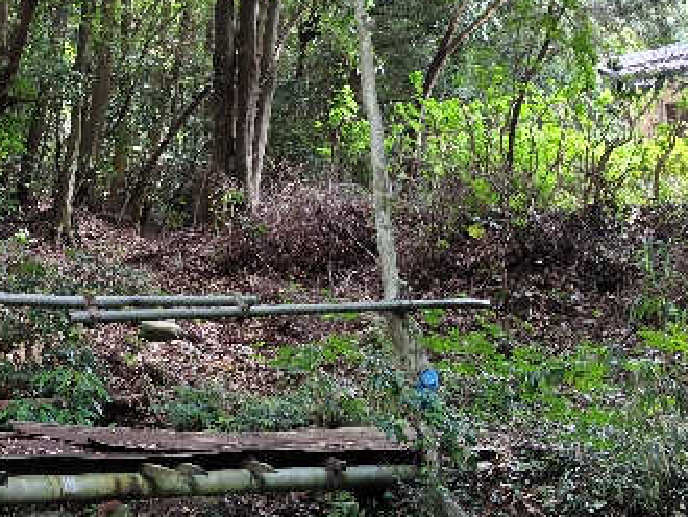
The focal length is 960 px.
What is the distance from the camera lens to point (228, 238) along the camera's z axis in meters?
12.1

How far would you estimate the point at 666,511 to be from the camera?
17.9 feet

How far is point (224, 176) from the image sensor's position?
13686 millimetres

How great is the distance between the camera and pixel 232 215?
13028 mm

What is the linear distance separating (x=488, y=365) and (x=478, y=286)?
233 cm

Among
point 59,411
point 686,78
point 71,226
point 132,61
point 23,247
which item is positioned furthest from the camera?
point 132,61

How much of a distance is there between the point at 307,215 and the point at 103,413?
4672 millimetres

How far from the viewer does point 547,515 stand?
18.4 feet

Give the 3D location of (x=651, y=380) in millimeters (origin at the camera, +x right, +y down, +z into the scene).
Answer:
(2030, 806, 6987)

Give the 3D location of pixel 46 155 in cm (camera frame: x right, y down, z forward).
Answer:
(-555, -192, 1731)

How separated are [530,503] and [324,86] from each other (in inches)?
516

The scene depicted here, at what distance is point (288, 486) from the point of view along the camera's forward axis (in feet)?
16.5

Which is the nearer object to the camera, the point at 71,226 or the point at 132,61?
the point at 71,226

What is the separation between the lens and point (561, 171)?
423 inches

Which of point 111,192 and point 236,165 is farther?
point 111,192

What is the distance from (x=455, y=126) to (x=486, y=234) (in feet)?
4.97

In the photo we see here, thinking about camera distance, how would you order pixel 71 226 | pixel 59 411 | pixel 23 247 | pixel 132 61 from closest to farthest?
pixel 59 411, pixel 23 247, pixel 71 226, pixel 132 61

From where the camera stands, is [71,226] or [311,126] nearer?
[71,226]

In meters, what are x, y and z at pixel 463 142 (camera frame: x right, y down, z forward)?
(1.32, -1.34, 11.26)

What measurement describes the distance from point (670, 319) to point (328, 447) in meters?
4.19

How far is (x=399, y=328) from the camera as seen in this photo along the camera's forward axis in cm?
610

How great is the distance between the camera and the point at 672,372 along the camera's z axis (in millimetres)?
7304

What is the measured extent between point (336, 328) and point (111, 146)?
886cm
